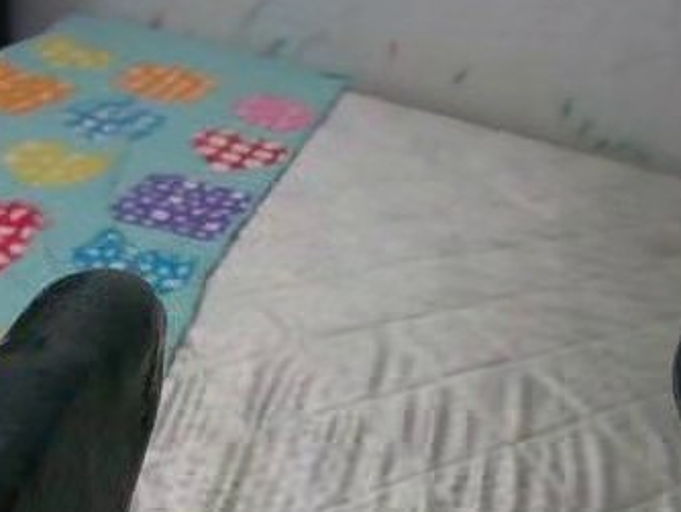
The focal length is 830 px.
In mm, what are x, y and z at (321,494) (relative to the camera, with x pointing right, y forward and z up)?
(-15, 630, -183)

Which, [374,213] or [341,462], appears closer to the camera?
[341,462]

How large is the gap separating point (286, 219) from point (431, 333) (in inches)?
10.09

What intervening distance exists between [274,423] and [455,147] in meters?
0.726

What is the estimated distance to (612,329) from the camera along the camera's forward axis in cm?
91.3

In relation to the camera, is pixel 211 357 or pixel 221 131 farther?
pixel 221 131

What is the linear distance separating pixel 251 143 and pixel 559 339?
0.518 metres

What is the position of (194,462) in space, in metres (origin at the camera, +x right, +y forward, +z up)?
(-0.113, 0.638, -0.159)

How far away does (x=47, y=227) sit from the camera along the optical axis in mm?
880

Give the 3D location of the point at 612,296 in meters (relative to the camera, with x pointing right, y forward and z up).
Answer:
(0.327, 0.978, -0.049)

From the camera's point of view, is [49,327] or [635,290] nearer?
[49,327]

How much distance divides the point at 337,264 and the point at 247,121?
37.3cm

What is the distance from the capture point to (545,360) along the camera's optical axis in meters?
0.836

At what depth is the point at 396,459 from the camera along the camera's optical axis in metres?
0.674

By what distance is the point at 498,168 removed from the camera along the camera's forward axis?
1.259m

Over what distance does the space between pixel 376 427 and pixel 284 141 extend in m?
0.584

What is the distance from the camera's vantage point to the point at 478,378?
2.588ft

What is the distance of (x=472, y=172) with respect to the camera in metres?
1.232

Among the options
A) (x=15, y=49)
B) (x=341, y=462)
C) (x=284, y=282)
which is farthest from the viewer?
(x=15, y=49)

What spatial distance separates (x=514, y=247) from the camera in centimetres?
104.4

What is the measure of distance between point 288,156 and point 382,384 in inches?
19.01

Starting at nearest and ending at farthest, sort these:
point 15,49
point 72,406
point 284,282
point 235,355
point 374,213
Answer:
point 72,406 → point 235,355 → point 284,282 → point 374,213 → point 15,49

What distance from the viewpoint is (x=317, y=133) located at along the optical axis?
1244 millimetres
